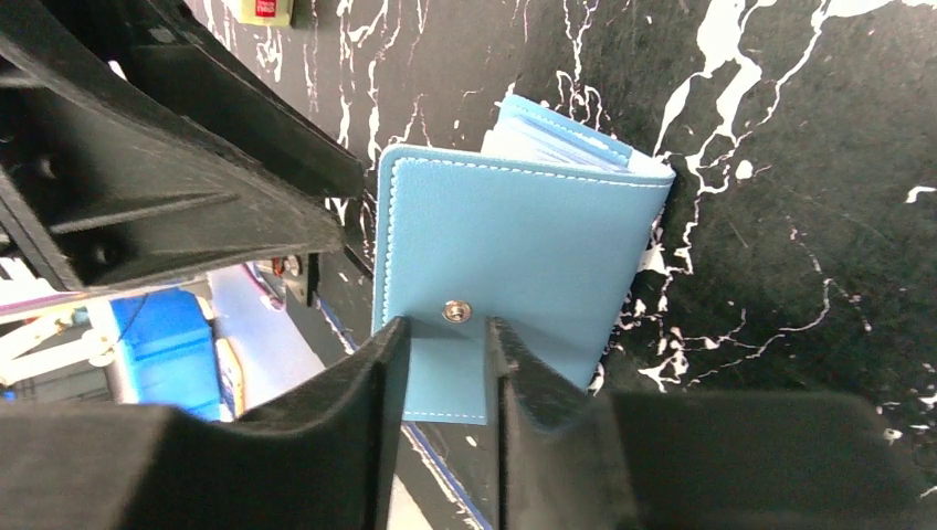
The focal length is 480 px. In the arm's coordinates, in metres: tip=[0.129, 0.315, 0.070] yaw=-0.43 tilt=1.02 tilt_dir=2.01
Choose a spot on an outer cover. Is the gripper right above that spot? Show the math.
Outer cover: pixel (519, 243)
Spot straight below the gripper: (455, 323)
Offset right in the image ~ 0.015 m
Offset up in the image ~ 0.027 m
Image right, in the arm's axes = (cos(yaw), sin(yaw)) = (cos(-0.43), sin(-0.43)) = (0.909, -0.417)
Image up, in the arm's axes = (-sin(yaw), cos(yaw)) = (0.417, 0.909)
Move = offset right * image right + offset up * image up = 0.015 * (0.909, -0.417) + 0.027 * (0.417, 0.909) = (0.025, 0.018) m
Target = tip + move = (0.129, 0.315) + (0.025, 0.018) = (0.154, 0.333) m
Length of the move = sqrt(0.025**2 + 0.018**2) = 0.031 m
Lined up (within 0.02 m)? 0.031 >= 0.02, so no
